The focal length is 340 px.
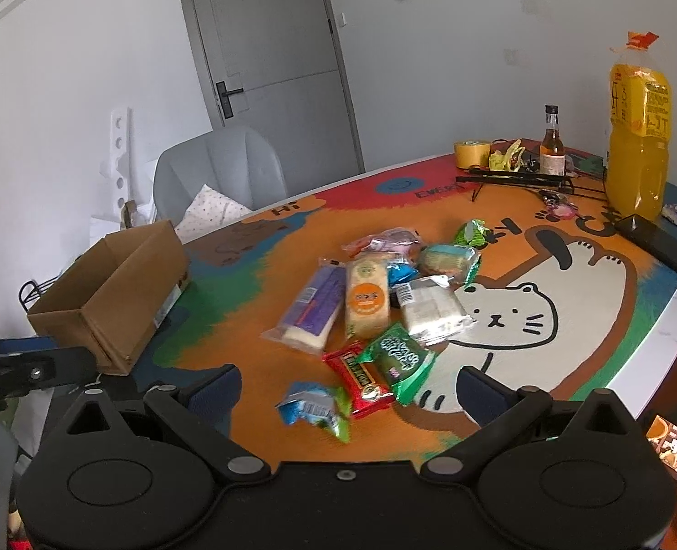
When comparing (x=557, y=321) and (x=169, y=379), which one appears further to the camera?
(x=169, y=379)

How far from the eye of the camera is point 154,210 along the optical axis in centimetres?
167.3

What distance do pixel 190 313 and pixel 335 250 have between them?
209mm

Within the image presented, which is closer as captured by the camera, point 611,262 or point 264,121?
point 611,262

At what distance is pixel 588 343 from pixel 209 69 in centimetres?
207.2

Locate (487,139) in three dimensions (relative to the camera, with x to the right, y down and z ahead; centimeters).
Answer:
(52.7, -48.7, 106.5)

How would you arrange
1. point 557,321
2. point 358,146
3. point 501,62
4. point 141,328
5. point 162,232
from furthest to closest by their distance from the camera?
1. point 358,146
2. point 501,62
3. point 162,232
4. point 141,328
5. point 557,321

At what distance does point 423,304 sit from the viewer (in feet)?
0.939

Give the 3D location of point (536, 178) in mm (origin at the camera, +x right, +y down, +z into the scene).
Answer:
(356, -177, 524)

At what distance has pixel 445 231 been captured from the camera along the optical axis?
1.459 ft

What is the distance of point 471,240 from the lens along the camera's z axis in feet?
1.220

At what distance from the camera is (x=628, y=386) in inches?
7.34

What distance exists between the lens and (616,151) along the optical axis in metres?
0.370

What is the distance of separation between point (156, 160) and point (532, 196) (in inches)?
72.65

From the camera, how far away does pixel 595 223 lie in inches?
15.11

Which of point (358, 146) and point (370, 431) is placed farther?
point (358, 146)

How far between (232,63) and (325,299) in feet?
6.235

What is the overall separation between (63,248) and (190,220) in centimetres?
138.7

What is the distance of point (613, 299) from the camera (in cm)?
26.4

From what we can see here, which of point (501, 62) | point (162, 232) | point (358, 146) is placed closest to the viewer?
point (162, 232)

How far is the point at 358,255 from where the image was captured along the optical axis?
378mm

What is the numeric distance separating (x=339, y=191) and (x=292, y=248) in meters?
0.224

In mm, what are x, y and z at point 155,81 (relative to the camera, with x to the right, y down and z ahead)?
(-1042, -1101, 1500)
